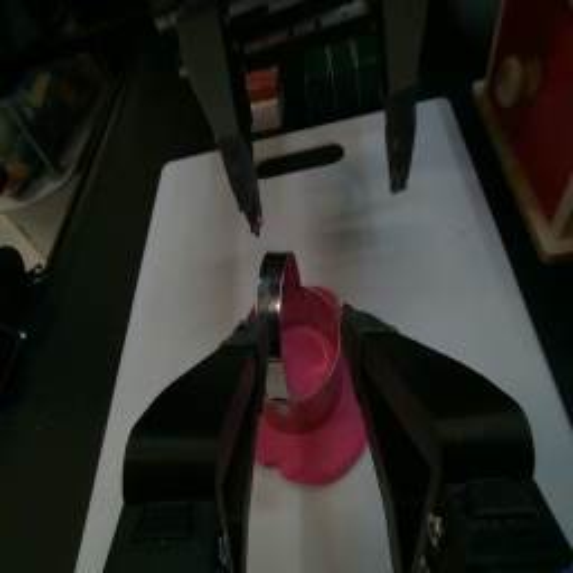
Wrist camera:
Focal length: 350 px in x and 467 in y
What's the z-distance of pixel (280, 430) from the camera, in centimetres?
Approximately 21.3 cm.
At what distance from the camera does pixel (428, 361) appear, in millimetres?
94 mm.
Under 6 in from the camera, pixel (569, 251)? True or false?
false
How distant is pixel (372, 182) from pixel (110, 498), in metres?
Approximately 0.264 m.
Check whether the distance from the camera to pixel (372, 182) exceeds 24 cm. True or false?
true
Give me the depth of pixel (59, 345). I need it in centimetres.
Looks like 30.2 cm.
